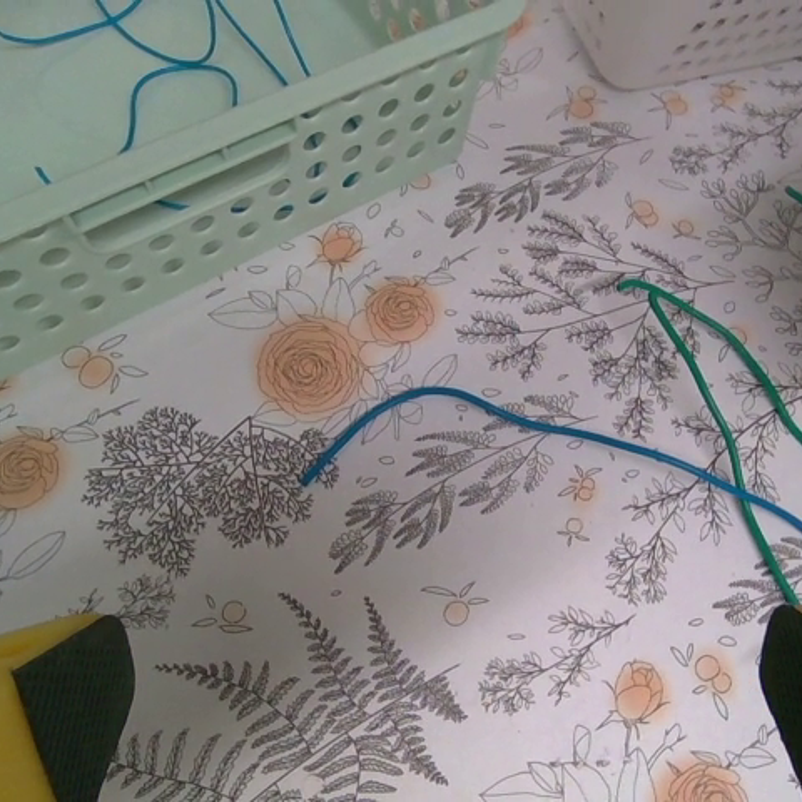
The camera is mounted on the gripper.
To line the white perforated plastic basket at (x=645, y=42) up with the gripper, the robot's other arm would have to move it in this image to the left.
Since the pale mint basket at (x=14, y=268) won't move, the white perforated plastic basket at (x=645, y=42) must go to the left in the image to meet it.
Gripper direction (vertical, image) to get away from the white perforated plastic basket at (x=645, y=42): down.
